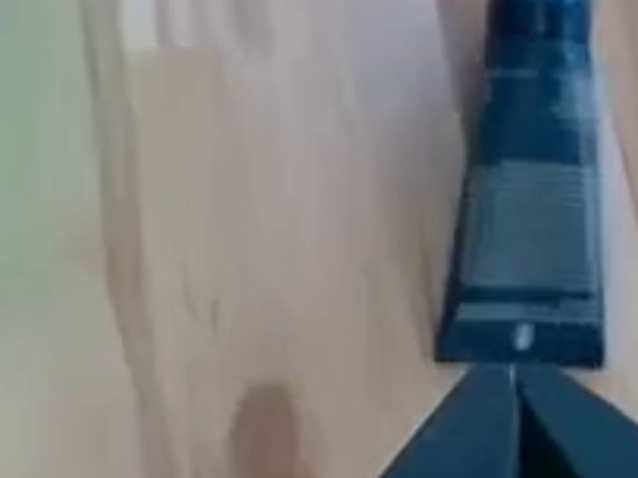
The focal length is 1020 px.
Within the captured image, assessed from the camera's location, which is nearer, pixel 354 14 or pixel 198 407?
pixel 198 407

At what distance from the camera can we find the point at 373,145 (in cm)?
27.7

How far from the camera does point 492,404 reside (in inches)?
3.56

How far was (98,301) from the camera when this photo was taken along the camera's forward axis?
266 millimetres

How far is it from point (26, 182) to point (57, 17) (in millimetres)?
47

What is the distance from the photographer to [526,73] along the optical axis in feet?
0.85

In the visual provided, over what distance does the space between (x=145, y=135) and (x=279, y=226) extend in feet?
0.14

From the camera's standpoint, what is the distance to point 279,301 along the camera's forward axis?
0.877ft

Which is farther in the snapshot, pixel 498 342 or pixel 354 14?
pixel 354 14

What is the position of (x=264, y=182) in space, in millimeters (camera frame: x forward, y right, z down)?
(274, -14, -15)

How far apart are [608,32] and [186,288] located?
14.0 centimetres

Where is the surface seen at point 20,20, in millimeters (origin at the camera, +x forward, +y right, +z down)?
(282, -80, -59)

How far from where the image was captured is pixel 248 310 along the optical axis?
0.27 meters

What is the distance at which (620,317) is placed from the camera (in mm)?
268

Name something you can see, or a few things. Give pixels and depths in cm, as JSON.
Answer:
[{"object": "dark flat packet", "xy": [526, 173], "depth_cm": 25.8}]

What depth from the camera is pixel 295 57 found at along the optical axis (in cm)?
28.1

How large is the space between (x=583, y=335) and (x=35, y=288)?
0.14 metres

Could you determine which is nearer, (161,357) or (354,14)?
(161,357)
